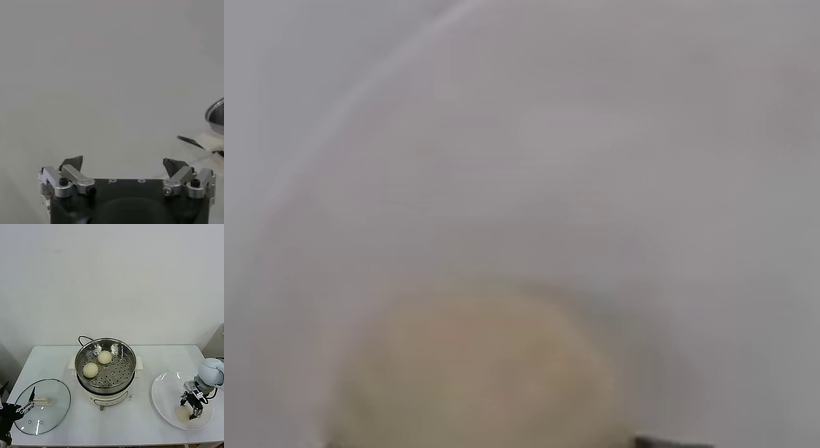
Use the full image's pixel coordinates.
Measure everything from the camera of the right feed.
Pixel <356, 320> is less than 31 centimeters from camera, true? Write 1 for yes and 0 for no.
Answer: 1
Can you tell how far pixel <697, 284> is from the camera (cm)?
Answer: 24.6 centimeters or so.
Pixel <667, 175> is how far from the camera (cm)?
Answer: 24.5 centimeters, roughly.
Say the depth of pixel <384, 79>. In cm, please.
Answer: It's 23.1 centimeters away.
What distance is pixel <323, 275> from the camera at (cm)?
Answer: Close to 23.1 centimeters.
